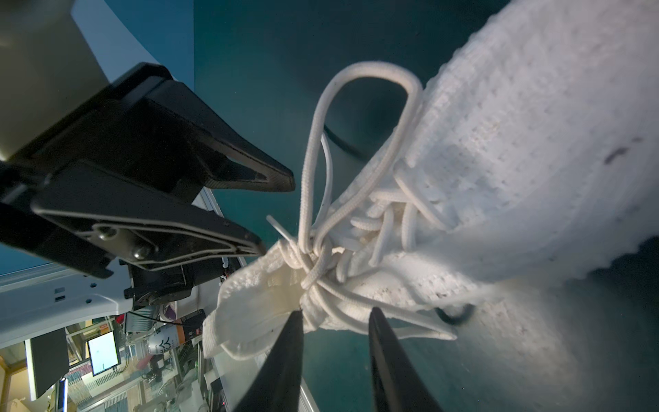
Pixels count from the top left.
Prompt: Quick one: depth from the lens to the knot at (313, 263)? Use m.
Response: ~0.109m

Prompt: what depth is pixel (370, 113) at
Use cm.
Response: ~15.6cm

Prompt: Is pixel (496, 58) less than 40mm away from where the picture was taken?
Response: no

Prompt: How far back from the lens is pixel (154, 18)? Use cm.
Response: ~43.1cm

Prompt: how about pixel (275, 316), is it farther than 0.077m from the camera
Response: yes

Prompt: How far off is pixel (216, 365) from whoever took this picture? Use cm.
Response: ~69.1cm

